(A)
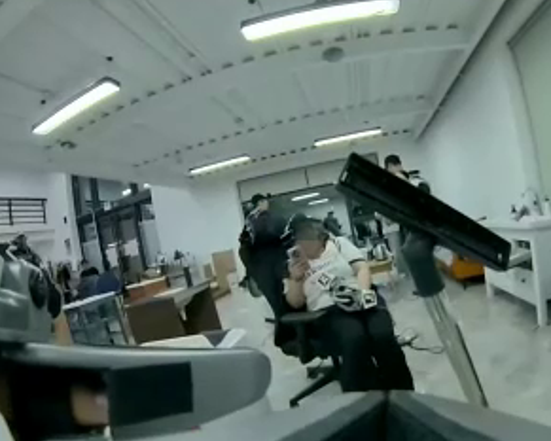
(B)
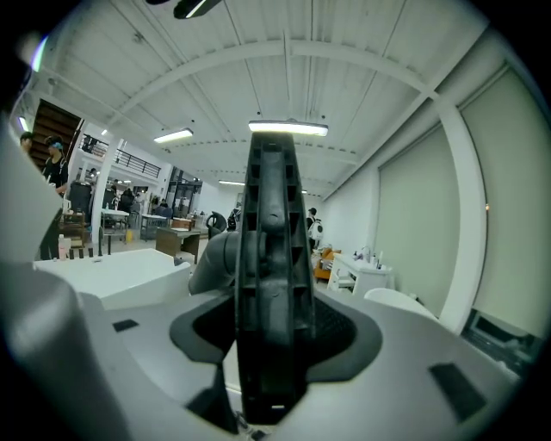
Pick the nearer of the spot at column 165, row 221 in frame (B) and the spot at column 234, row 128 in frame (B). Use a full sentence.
Between the spot at column 234, row 128 in frame (B) and the spot at column 165, row 221 in frame (B), the nearer to the camera turns out to be the spot at column 234, row 128 in frame (B).

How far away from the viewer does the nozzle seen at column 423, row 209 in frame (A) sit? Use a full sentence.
The nozzle seen at column 423, row 209 in frame (A) sits 0.31 m from the camera.

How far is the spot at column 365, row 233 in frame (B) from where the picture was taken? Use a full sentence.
The spot at column 365, row 233 in frame (B) sits 2.17 m from the camera.

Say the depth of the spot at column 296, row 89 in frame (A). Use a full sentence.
The spot at column 296, row 89 in frame (A) lies at roughly 3.84 m from the camera.

